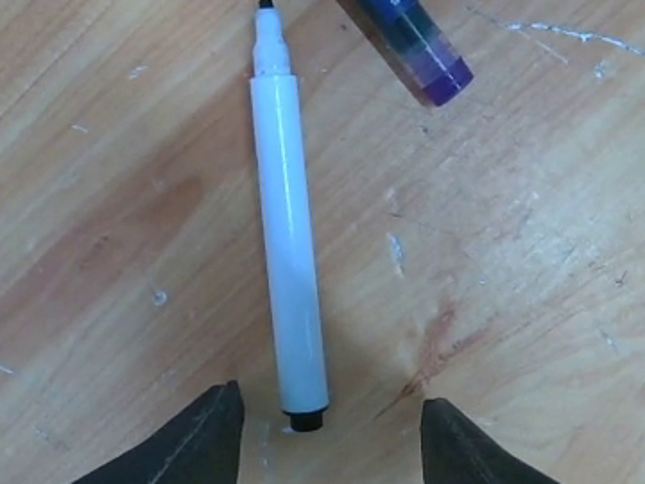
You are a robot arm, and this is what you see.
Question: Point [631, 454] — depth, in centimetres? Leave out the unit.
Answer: 15.6

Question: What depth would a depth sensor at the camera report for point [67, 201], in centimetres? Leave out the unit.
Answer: 14.2

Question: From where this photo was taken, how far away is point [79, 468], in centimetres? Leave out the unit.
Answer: 14.8

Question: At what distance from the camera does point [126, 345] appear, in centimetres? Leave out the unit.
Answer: 14.6

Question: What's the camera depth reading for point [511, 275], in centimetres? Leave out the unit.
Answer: 15.0

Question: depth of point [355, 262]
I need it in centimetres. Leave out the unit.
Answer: 14.7

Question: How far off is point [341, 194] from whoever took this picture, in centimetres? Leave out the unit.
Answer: 14.6

